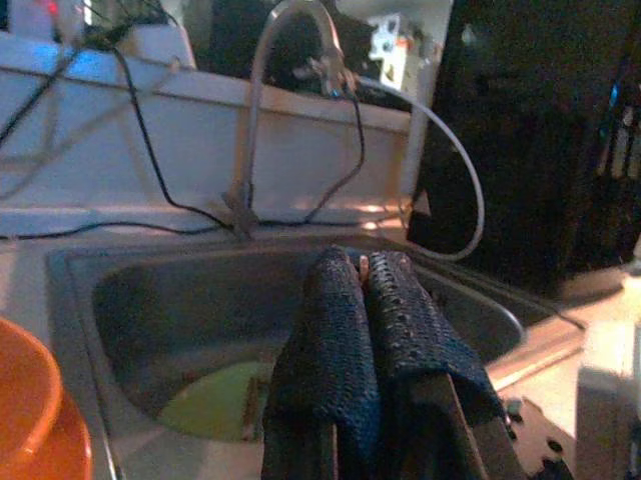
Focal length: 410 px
Of the surface at [11, 110] and the surface at [341, 332], the more remote from the camera is the surface at [11, 110].
Of the surface at [590, 73] and the surface at [616, 332], the more remote from the camera is the surface at [590, 73].
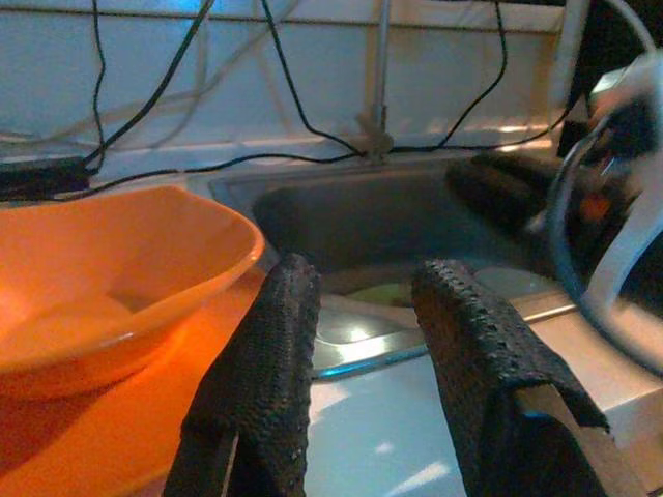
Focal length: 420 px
Of the surface at [202, 215] and the surface at [639, 410], the more remote from the camera is the surface at [202, 215].
Of the surface at [258, 18] and the surface at [404, 419], the more remote from the camera is the surface at [258, 18].
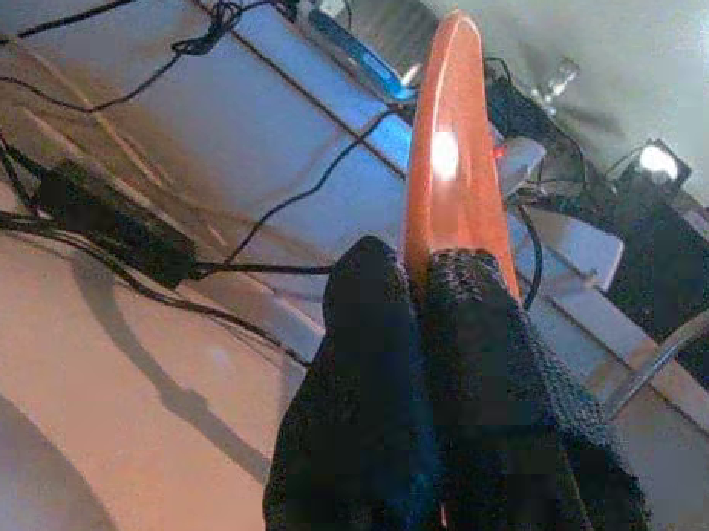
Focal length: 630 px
Of the surface at [305, 443] and the surface at [2, 384], the more remote from the camera is the surface at [2, 384].
Of the surface at [348, 78] and the surface at [602, 294], the more remote from the camera is the surface at [602, 294].
